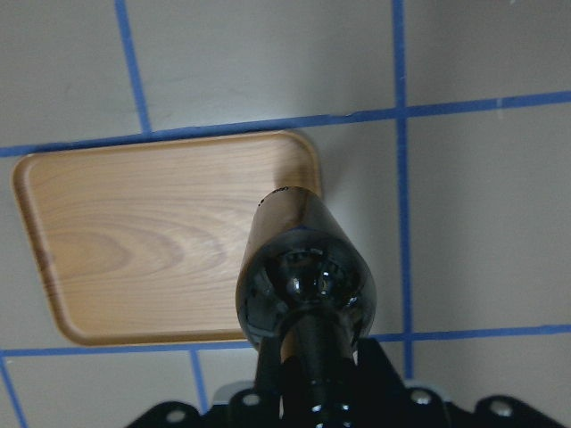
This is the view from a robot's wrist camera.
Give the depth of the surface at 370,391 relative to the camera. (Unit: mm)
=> Depth: 127 mm.
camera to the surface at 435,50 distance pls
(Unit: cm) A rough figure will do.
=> It's roughly 36 cm from the lens.
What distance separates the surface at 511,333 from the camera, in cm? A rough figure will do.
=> I'd say 44 cm.
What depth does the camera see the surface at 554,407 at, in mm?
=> Roughly 463 mm.
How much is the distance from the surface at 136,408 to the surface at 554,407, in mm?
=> 490 mm or so.
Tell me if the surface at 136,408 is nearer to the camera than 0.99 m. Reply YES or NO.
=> YES
